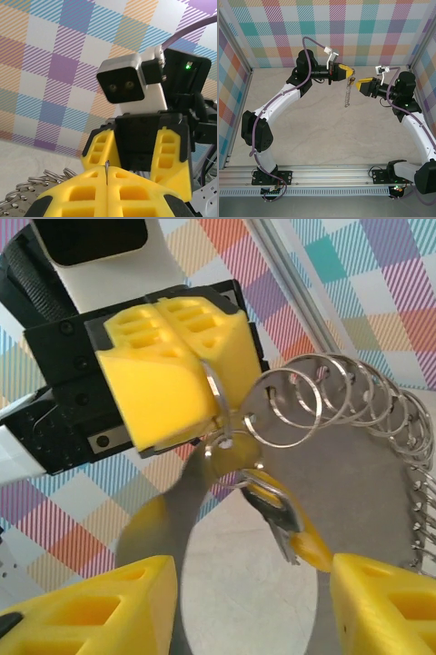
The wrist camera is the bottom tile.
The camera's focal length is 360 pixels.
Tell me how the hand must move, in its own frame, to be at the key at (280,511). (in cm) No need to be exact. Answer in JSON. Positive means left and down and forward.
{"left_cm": -1, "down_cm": 0, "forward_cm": 2}
